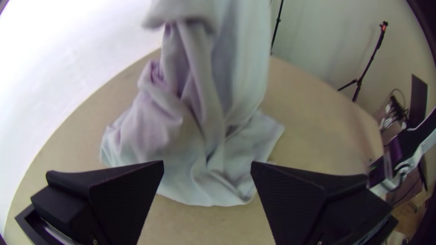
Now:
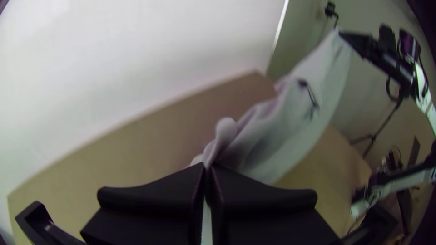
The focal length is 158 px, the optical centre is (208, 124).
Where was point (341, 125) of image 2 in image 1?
[319, 75]
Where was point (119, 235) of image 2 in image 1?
on the gripper
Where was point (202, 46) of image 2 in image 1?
[91, 23]
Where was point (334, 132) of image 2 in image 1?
[319, 84]
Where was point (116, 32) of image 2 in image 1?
out of view
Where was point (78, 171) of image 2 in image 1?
out of view
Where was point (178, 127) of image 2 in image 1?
[76, 145]
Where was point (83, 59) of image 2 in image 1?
out of view
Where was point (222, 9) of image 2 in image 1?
out of view
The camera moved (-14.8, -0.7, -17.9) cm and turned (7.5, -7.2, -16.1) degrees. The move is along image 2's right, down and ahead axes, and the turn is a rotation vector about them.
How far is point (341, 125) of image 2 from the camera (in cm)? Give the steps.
Match in image 1: (319, 75)
Lens distortion: too large to triangulate
Depth ≈ 137.6 cm
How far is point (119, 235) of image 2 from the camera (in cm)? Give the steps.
Match in image 1: it moves with the camera, so can't triangulate
Depth ≈ 2.9 cm
